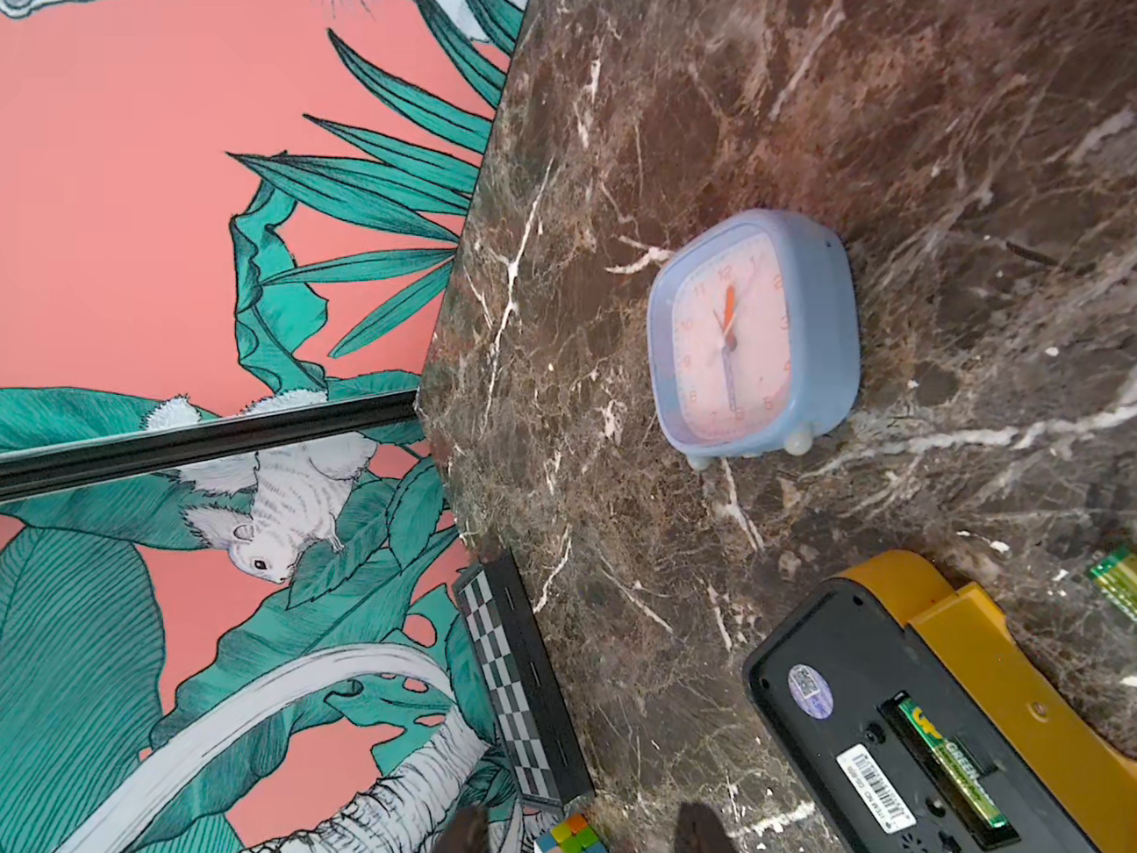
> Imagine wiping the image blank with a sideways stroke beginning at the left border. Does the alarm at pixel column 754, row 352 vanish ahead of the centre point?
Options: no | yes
no
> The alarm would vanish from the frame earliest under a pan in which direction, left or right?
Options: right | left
left
